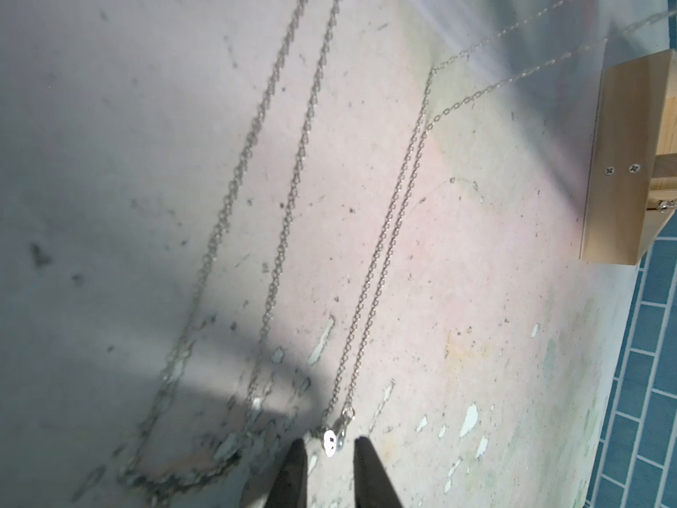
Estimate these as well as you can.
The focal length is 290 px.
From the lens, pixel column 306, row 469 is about 82 millimetres away.
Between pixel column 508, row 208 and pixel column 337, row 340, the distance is 132 millimetres.
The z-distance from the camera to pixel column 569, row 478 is 422 millimetres.
